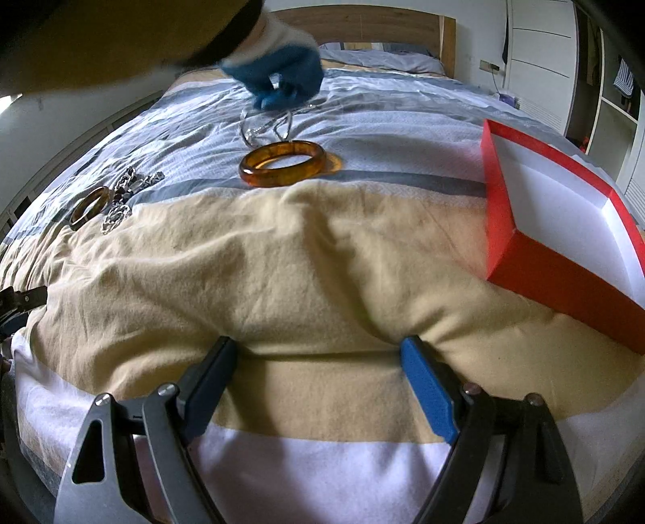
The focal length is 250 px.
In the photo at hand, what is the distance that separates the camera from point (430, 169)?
0.184 m

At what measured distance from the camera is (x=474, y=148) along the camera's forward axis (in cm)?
21.3

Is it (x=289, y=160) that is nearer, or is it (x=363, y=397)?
(x=363, y=397)

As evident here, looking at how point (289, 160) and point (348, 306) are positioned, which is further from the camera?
point (289, 160)

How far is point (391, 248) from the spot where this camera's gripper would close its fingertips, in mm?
62

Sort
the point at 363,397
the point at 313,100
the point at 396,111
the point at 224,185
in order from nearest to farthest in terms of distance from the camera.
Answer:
the point at 363,397 < the point at 224,185 < the point at 396,111 < the point at 313,100

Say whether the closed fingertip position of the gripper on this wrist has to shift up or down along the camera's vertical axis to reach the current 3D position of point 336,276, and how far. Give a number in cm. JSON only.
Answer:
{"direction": "up", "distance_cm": 3.4}

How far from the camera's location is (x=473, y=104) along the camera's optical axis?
0.417 meters

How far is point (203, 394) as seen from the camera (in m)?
0.070

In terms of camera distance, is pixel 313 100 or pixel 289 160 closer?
pixel 289 160

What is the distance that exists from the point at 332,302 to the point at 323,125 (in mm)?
251

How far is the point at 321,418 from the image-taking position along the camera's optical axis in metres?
0.086

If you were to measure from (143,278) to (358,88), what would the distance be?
1.899 ft

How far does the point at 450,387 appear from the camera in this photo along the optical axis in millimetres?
66

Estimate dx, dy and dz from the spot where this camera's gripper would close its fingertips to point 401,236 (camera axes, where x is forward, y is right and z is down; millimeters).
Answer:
(8, 47, -57)

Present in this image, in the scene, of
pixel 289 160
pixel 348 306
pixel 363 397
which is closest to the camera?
pixel 363 397

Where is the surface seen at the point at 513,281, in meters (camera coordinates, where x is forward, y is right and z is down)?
(0.101, 0.103, 0.006)

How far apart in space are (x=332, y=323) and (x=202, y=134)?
0.337 metres

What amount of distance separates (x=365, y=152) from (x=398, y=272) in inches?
5.55

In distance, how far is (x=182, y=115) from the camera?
462 millimetres

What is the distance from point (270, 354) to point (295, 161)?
16.7cm

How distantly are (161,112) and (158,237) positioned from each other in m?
0.876

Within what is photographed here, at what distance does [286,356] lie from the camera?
0.337ft

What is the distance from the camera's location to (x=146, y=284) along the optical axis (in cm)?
10.8

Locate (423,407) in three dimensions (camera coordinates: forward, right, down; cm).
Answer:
(7.4, 3.8, 4.9)

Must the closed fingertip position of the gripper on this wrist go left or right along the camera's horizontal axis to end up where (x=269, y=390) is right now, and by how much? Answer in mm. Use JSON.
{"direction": "left", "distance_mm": 22}

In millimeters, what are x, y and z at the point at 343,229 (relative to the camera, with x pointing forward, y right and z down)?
(139, 14, -23)
